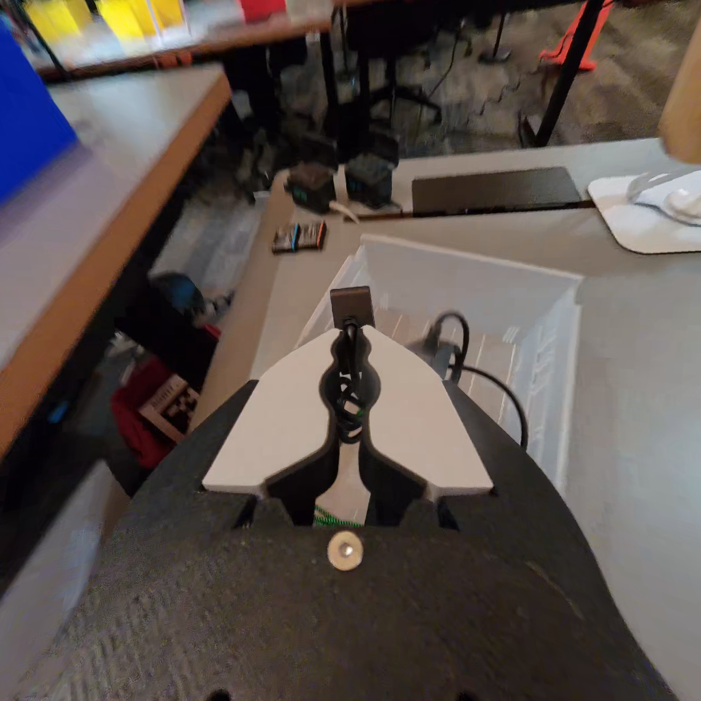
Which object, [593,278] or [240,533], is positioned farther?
[593,278]

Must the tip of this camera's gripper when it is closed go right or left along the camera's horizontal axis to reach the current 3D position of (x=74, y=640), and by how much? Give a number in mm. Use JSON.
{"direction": "left", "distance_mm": 39}

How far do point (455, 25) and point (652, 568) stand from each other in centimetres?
395.9

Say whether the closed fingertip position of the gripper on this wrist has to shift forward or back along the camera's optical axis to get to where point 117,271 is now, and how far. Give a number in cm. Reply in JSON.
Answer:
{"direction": "forward", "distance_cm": 13.6}

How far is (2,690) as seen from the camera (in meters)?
0.234

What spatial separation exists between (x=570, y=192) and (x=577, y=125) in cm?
205.9

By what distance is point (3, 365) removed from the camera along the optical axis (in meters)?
0.198

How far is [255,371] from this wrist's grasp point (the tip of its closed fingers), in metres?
0.259

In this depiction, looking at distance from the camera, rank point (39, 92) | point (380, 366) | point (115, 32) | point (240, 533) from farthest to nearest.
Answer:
point (115, 32), point (39, 92), point (380, 366), point (240, 533)

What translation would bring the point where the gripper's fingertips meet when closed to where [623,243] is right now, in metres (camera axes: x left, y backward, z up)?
(-0.370, -0.252, 0.135)

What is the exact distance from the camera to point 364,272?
1.122ft

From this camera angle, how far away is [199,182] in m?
2.058

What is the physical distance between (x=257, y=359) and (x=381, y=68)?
3.340 metres

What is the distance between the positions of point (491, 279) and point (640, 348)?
193 mm

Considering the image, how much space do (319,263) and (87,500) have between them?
43.5 cm

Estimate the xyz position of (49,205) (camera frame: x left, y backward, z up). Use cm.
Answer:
(31.1, -30.4, 15.0)

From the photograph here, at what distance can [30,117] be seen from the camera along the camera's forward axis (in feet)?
1.094

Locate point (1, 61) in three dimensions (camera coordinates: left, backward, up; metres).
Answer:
(0.359, -0.303, 0.297)

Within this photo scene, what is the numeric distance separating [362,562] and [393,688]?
0.014 m

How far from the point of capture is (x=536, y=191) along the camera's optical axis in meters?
0.479

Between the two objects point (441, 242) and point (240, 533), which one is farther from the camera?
point (441, 242)

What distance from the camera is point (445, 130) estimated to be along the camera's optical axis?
6.475 ft

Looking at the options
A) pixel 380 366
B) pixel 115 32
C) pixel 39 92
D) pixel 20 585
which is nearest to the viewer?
pixel 380 366

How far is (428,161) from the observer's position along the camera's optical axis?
1.833ft

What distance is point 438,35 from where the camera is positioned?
276.1 cm

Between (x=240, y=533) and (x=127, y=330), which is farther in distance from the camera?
(x=127, y=330)

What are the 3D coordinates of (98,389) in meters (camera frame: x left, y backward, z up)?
(1.080, -1.260, -0.167)
